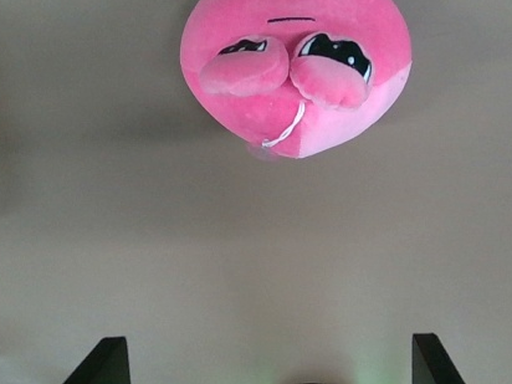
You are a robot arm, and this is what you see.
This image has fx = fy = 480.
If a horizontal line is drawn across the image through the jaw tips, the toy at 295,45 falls above it.
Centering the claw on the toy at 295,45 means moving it 0.007 m right and 0.125 m up.
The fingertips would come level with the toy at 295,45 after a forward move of 0.186 m.
